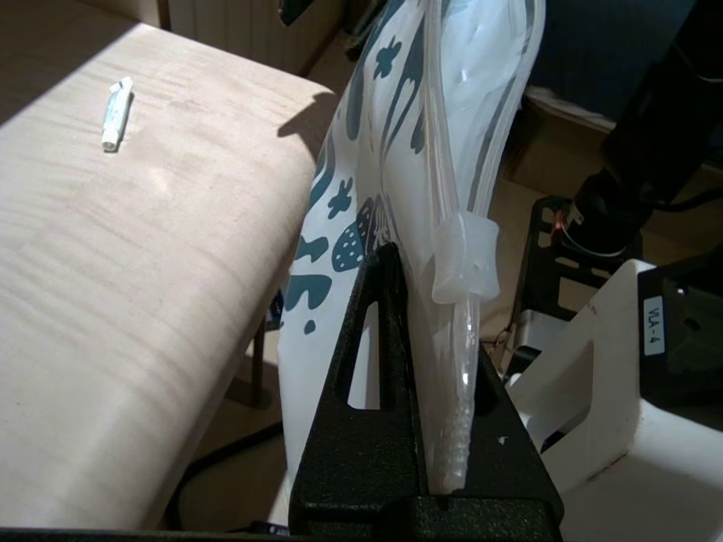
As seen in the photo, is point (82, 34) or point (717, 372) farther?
point (82, 34)

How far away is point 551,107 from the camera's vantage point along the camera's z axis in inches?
48.44

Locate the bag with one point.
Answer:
(401, 114)

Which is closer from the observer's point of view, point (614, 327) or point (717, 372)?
point (717, 372)

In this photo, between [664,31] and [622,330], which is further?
[664,31]

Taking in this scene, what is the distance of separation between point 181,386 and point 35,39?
0.348 meters

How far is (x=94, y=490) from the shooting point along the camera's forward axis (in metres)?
0.228

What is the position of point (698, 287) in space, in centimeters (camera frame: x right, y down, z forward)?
(19.8, 1.0, 28.9)

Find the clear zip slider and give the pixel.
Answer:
(465, 256)

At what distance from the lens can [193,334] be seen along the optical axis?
0.285 meters

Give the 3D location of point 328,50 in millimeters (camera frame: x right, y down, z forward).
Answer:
(-115, -768, 1708)

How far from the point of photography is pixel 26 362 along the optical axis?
9.94 inches

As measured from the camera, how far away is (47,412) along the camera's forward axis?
0.788 feet

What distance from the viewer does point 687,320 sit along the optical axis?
10.70 inches

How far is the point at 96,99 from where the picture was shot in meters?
0.386

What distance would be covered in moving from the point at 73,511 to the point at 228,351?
0.115 metres

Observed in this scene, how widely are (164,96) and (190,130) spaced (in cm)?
4.8

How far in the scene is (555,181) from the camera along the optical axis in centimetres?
147.5

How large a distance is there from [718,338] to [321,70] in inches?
62.38
